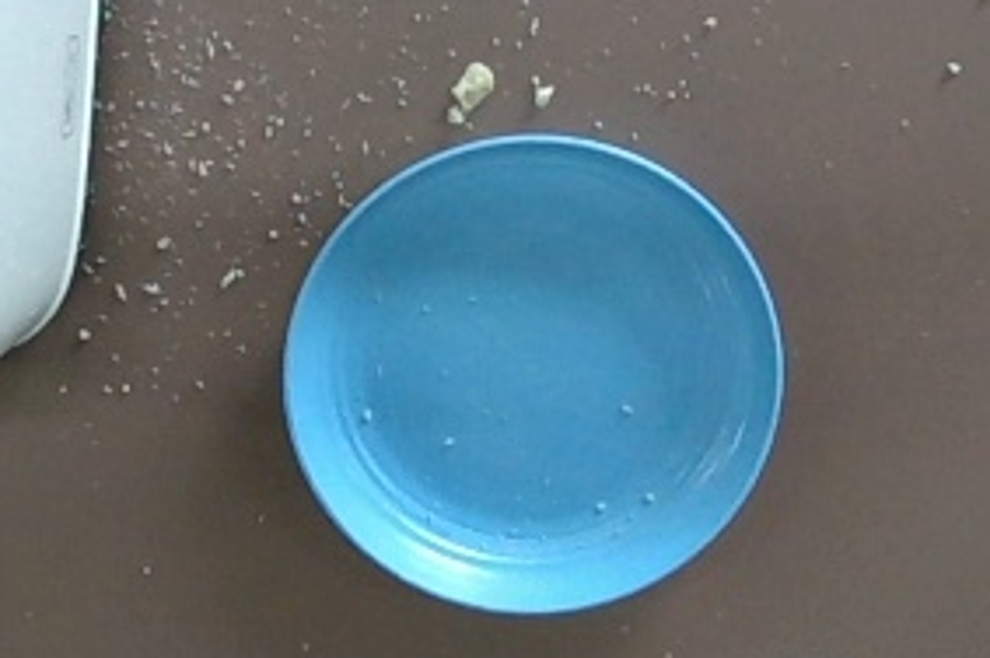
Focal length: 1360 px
Check whether the blue plate near (529, 341) measures more than 0.4 meters from side to side.
A) Yes
B) No
B)
